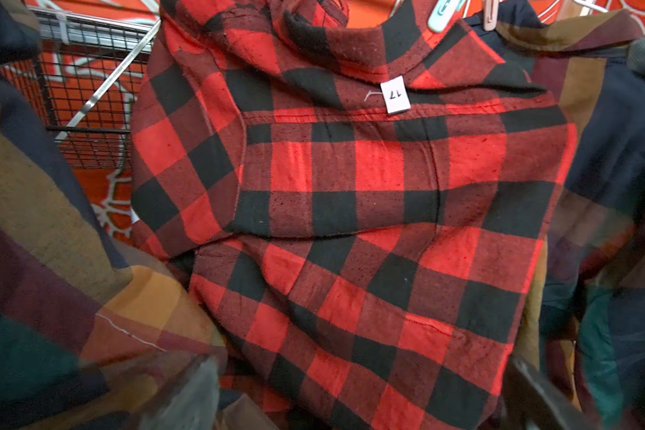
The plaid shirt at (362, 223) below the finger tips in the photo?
no
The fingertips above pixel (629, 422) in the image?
yes
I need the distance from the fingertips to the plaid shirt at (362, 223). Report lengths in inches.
6.8 in
